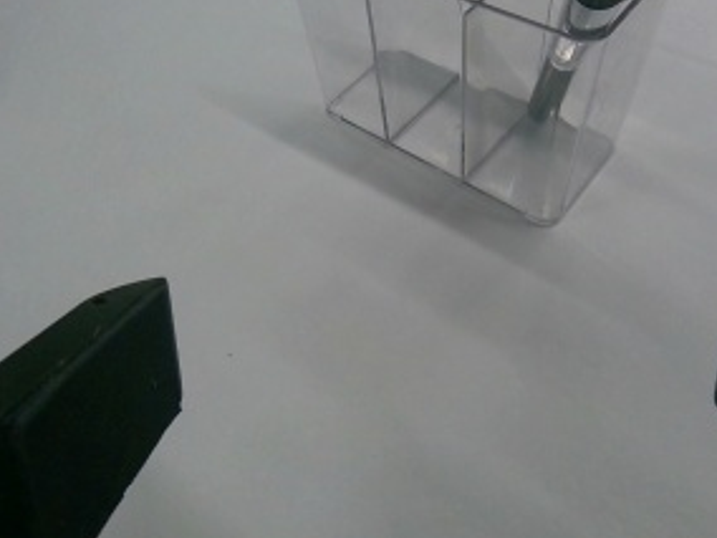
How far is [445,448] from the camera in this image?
178mm

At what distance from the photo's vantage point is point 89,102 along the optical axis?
0.30 m

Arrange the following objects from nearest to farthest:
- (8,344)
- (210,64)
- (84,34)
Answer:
(8,344) < (210,64) < (84,34)

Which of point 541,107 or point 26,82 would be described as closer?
point 541,107

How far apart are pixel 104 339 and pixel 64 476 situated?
1.7cm

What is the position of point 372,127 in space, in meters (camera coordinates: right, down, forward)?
(0.007, -0.064, 0.251)

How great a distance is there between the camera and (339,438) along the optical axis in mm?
185

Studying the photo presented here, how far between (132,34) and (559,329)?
296 mm

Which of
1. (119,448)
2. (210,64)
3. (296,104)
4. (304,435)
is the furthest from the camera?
(210,64)

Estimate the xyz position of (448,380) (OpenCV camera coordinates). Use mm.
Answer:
(32, 39, 190)

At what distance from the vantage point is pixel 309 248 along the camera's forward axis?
0.23 metres

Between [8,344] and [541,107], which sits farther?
[8,344]

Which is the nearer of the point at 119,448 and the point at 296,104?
the point at 119,448

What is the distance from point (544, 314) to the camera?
7.78 inches

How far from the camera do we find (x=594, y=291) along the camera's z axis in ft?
0.65

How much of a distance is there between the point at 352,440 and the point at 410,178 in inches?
4.55

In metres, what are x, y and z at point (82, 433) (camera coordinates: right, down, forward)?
(-0.034, 0.020, 0.068)

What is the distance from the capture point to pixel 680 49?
0.856 feet

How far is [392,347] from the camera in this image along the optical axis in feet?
0.66

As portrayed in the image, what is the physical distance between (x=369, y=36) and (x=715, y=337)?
16.5cm

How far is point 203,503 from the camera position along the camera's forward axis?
182mm

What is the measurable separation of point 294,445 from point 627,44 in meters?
0.17

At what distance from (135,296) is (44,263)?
0.19 metres
